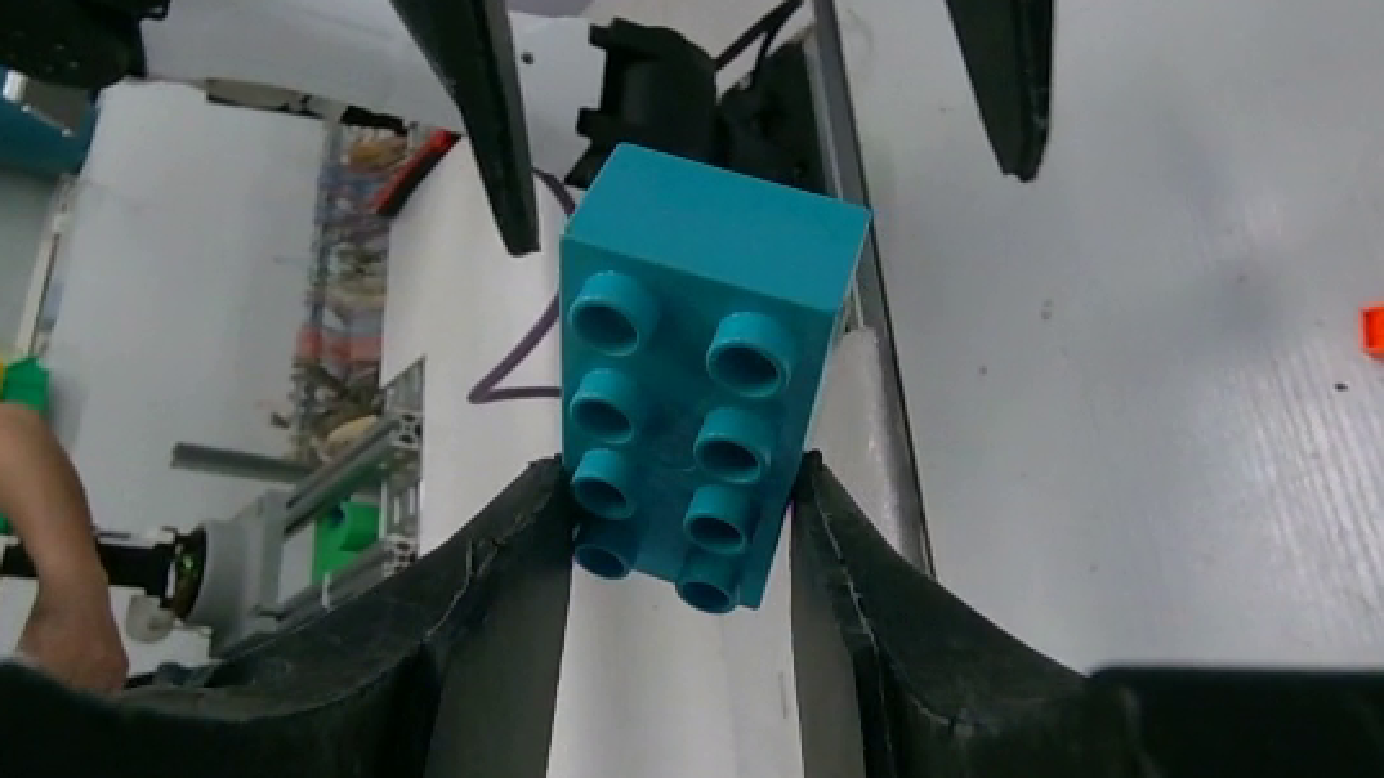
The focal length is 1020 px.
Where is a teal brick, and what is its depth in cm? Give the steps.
Position in the image: (704, 385)
Edges: (560, 345), (813, 418)
Span in the image = √((813 - 560)² + (418 - 345)²) = 263 px
True span ≈ 3.1 cm
Distance = focal length × true span / span in the image = 1020 × 3.1 / 263 = 12.0 cm
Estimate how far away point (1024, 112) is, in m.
0.164
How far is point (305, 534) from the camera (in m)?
1.057
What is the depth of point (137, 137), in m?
2.307
